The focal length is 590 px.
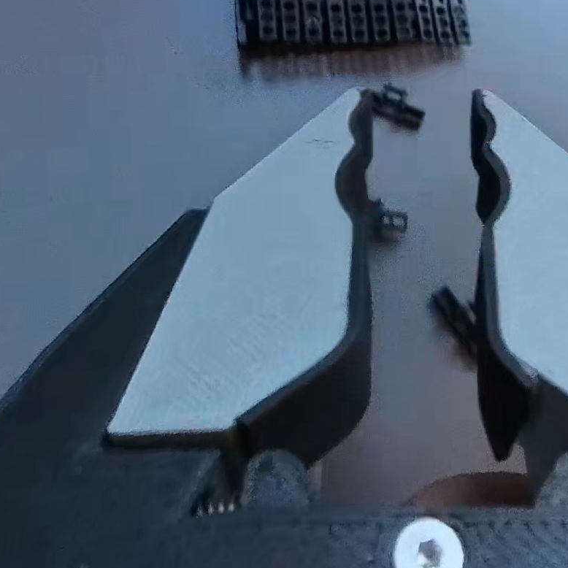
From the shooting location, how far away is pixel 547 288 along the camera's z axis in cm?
7.7

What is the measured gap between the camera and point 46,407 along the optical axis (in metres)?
0.078

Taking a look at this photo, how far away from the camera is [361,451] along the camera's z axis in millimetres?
159

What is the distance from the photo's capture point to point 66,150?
0.549 feet

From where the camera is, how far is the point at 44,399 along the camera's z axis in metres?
0.079

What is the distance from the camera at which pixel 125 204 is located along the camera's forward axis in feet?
0.545

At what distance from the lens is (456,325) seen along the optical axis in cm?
15.7

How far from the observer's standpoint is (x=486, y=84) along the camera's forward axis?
0.163 meters

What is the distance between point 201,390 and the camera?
0.249 ft
